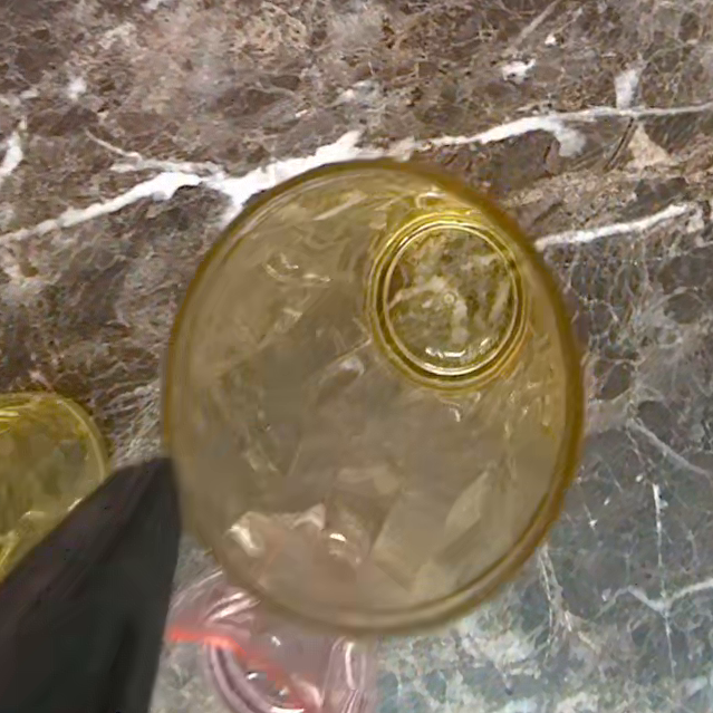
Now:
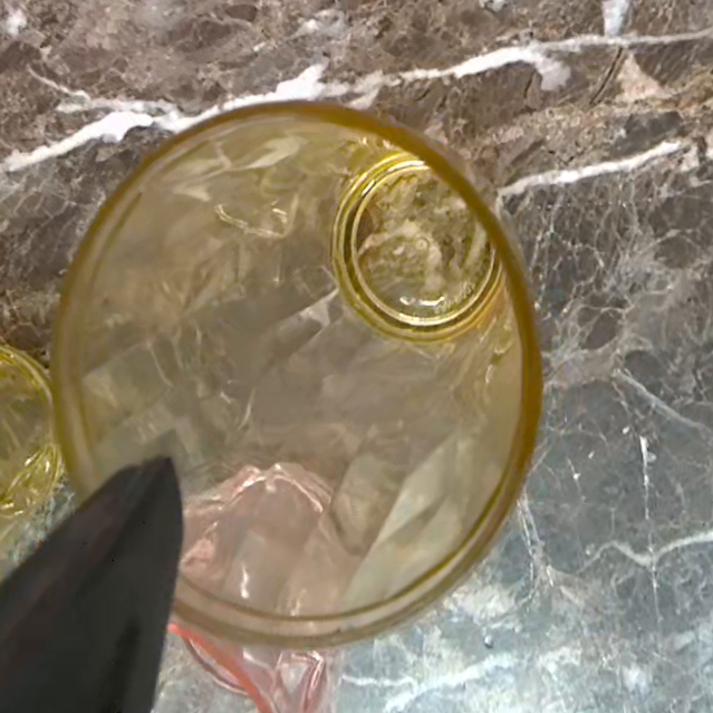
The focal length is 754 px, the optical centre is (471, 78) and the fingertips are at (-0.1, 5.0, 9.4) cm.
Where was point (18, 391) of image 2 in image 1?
[65, 435]
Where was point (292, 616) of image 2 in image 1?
[345, 619]
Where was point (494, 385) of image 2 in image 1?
[526, 424]
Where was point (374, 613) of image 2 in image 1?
[424, 611]
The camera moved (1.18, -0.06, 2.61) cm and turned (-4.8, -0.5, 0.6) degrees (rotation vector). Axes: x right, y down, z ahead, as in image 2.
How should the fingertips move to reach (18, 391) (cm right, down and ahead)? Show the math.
Match in image 1: (65, 435)
Lens distortion: small
With the camera's turn undone = (65, 435) rotated by (4.8, 0.5, -0.6) degrees = (91, 363)
Shift in x = 91 − 18 = 73 px
Pixels from centre = 91 − 471 = -380 px
Depth = (focal length × move right − pixels from centre × move ahead) ÷ shift = (754 × 1.18 − (-380) × 2.61) ÷ 73 = (889.72 − (-991.8)) ÷ 73 = 1881.52 ÷ 73 = 25.8 cm
Right of the camera ≈ -15.5 cm
Down from the camera ≈ 10.0 cm
Offset = (right, down, depth) − fingertips = (-15.5, 10.0, 25.8) − (-0.1, 5.0, 9.4) = (-15.4, 5.0, 16.4) cm
If I closed now, would that point be between the fingertips? no
